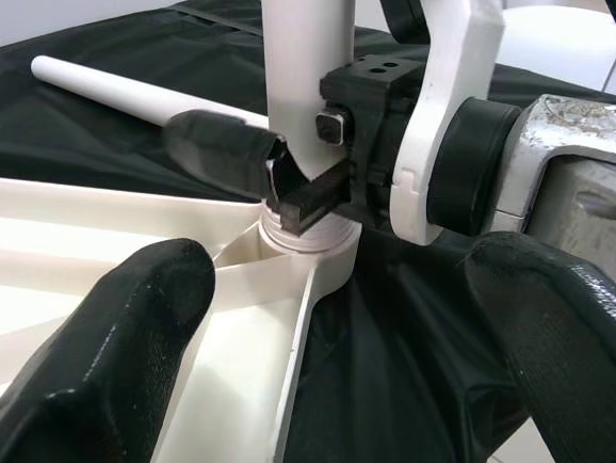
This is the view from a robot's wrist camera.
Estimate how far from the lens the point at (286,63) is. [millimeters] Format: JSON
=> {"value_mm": 147}
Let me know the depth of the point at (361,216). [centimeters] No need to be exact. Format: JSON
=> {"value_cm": 16}
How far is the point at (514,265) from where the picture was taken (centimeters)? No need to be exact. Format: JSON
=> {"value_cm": 8}
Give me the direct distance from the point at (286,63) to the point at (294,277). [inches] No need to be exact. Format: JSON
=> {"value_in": 3}
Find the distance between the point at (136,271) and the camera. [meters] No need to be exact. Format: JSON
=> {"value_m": 0.07}
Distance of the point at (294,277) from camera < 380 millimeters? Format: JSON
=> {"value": true}
